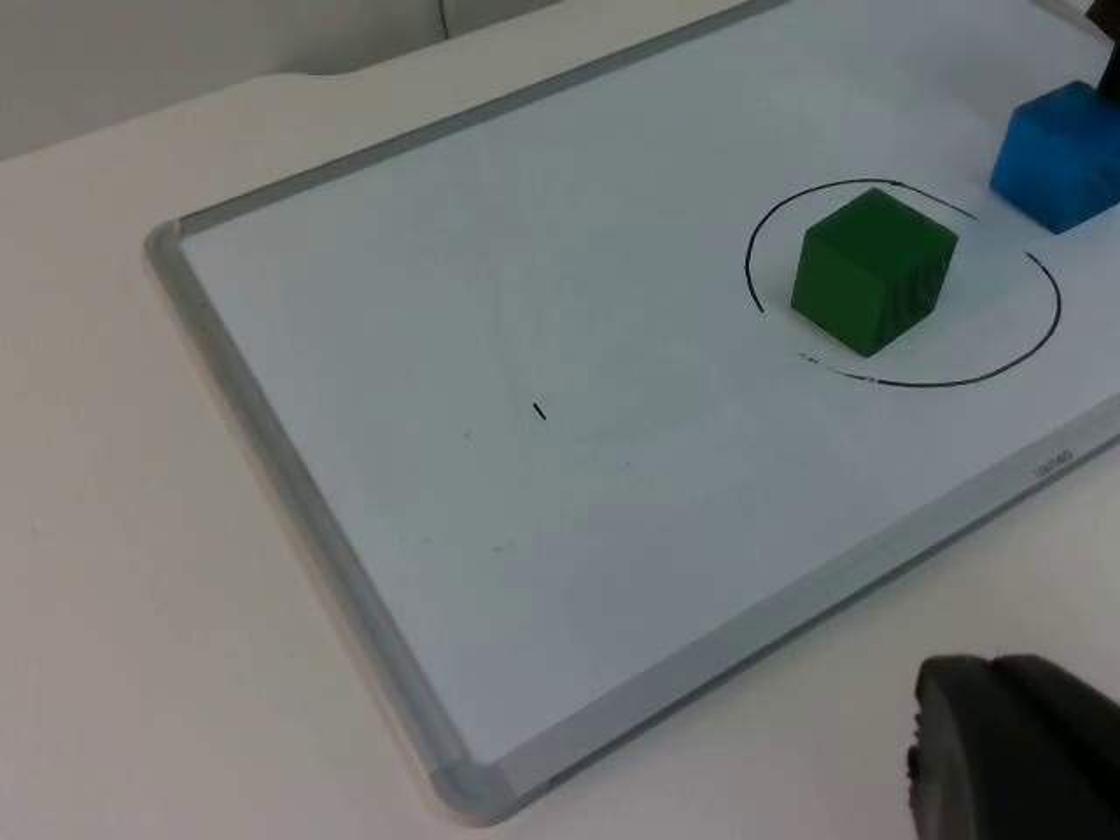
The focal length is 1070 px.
Q1. Calculate the distance from the blue cube located at (1063, 156) to the green cube located at (874, 270).
A1. 0.144 m

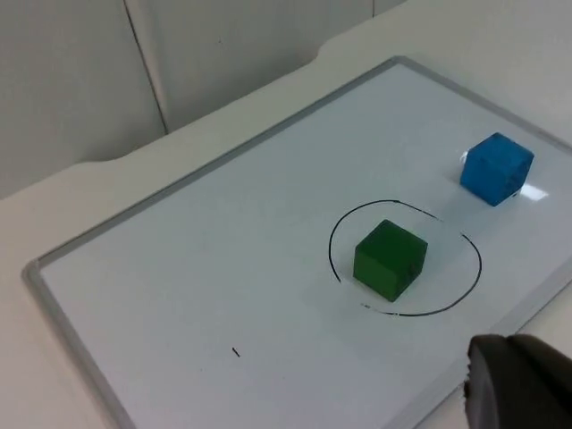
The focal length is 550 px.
Q2. Calculate the distance from the green cube located at (390, 260) to the circle located at (470, 285).
A2. 0.095 m

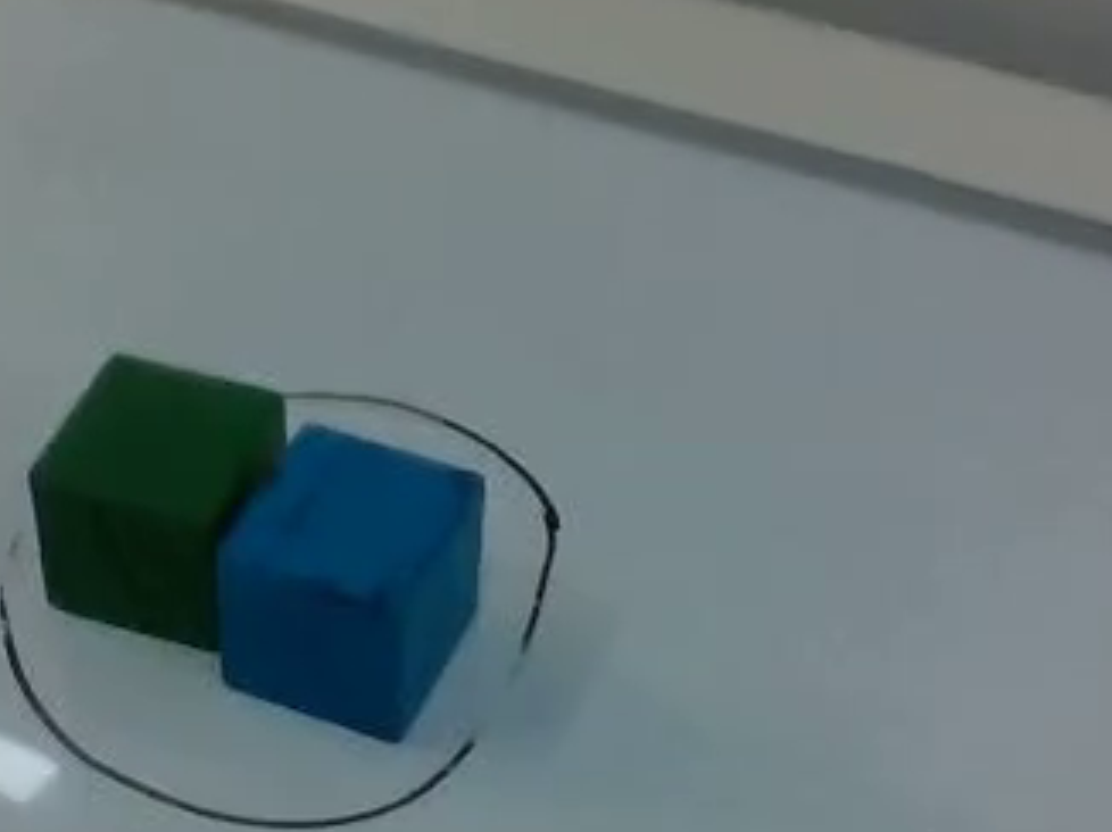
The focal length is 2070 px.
Q3. Calculate the distance from the blue cube located at (353, 574) to the green cube located at (158, 492).
A3. 0.054 m

